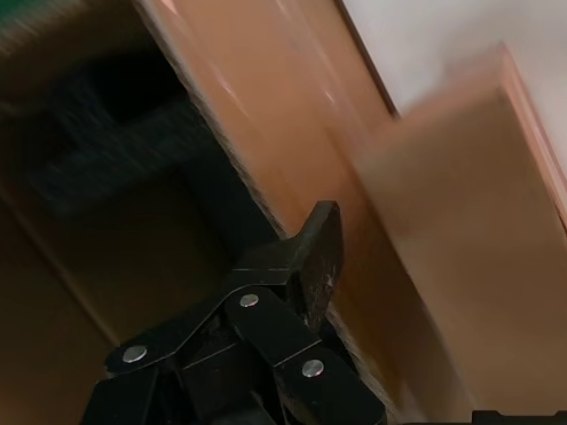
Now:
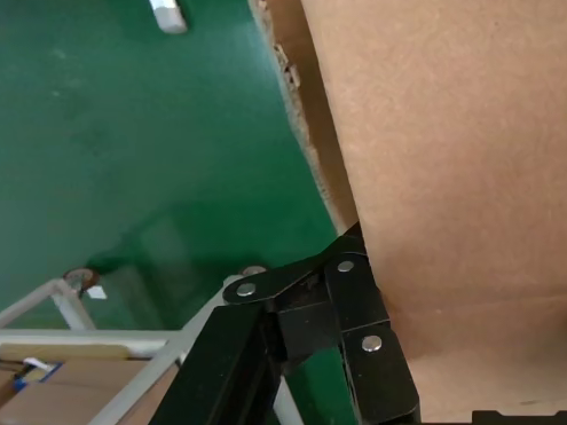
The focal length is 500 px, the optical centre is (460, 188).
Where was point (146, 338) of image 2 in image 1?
out of view
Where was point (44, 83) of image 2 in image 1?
out of view
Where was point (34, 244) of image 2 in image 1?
out of view
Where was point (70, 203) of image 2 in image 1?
out of view
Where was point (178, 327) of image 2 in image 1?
out of view
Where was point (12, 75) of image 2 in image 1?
out of view
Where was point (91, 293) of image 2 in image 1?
out of view
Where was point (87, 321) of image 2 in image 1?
out of view
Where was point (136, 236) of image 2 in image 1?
out of view
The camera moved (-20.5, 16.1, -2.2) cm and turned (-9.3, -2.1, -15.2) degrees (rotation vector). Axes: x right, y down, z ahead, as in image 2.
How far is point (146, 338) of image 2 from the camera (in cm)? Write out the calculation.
Match in image 1: out of view, so can't triangulate
Estimated depth ≈ 124.4 cm
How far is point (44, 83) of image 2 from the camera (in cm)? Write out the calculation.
Match in image 1: out of view, so can't triangulate
Estimated depth ≈ 142.1 cm
